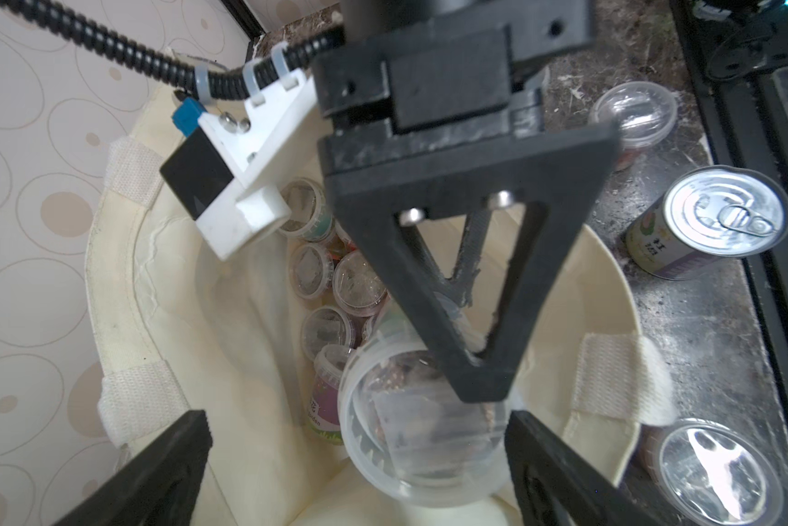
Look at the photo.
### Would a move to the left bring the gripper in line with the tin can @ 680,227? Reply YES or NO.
NO

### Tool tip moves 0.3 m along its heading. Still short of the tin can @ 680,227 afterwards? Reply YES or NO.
NO

